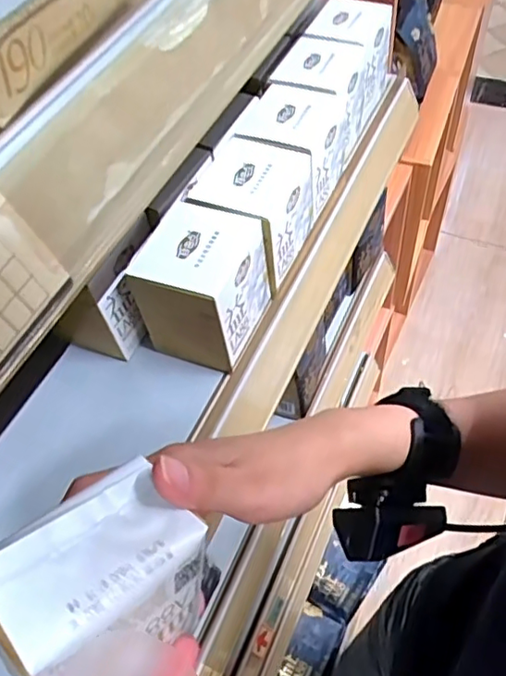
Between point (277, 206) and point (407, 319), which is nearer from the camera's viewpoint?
point (277, 206)

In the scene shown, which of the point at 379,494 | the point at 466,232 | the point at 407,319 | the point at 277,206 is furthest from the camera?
the point at 466,232

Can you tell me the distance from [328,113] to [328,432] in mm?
260

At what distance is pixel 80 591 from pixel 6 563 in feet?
0.09

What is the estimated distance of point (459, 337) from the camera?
163.7 cm

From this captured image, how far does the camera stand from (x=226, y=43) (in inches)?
8.85

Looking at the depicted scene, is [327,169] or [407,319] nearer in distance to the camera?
[327,169]

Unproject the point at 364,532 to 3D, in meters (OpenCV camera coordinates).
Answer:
(0.061, 0.107, 0.316)

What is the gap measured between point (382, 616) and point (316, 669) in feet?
2.05

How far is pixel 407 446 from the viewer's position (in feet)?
1.01

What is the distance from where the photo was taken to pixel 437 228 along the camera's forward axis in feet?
5.76

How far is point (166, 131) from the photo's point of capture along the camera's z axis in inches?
8.09

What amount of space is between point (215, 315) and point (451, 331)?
141.6cm

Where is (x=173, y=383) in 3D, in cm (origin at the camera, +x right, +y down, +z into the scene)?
(-5.5, 3.2, 40.6)

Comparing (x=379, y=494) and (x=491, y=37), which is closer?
(x=379, y=494)

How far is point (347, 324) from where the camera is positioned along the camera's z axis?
2.412 feet

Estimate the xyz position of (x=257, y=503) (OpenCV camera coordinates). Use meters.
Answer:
(0.002, 0.072, 0.252)

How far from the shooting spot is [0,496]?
1.250 ft

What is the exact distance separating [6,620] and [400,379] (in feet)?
5.06

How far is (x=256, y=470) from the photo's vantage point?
0.26 meters

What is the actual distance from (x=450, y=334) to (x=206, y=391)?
4.518ft

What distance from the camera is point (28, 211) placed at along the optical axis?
0.525 ft

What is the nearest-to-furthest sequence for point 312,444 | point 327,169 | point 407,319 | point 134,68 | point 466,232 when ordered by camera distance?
1. point 134,68
2. point 312,444
3. point 327,169
4. point 407,319
5. point 466,232
